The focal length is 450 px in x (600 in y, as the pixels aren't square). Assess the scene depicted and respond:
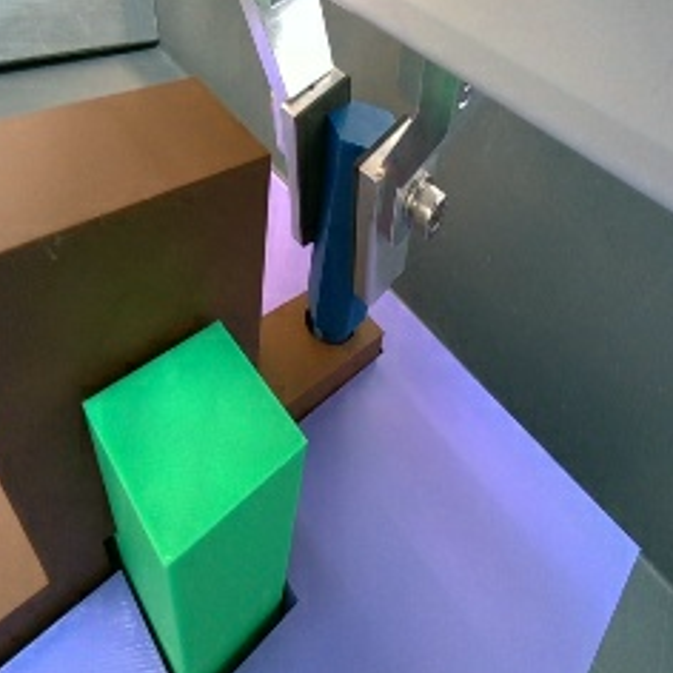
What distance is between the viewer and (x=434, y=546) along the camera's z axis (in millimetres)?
137

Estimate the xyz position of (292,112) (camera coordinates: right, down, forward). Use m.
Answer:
(-0.013, -0.048, 0.128)

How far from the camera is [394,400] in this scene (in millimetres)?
166

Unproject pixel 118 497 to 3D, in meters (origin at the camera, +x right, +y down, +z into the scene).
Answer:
(-0.041, 0.023, 0.082)

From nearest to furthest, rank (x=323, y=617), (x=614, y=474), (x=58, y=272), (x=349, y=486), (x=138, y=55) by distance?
(x=58, y=272) → (x=323, y=617) → (x=349, y=486) → (x=614, y=474) → (x=138, y=55)

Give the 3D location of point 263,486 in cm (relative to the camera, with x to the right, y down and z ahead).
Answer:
(-1.3, 2.0, 7.9)

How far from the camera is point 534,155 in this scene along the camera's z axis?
22.3 cm

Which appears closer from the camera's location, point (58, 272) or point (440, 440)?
point (58, 272)

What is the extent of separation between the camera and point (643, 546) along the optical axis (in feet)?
0.70

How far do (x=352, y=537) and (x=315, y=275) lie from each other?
0.228 ft

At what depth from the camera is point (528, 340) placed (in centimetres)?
23.6

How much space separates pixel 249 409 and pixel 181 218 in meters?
0.03

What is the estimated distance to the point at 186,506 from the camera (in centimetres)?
7.3

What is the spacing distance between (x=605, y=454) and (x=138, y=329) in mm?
220

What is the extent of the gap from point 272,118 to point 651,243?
0.25 meters

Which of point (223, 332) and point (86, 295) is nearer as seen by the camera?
point (86, 295)

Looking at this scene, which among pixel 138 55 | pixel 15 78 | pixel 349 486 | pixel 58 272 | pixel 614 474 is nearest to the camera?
pixel 58 272

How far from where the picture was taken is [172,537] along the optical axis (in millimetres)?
70

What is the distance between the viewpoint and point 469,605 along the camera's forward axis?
129 mm

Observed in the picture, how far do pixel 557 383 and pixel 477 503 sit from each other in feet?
0.35

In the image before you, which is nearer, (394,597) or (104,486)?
(104,486)

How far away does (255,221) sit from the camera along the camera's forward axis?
94mm

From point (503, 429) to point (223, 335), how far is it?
0.12 metres
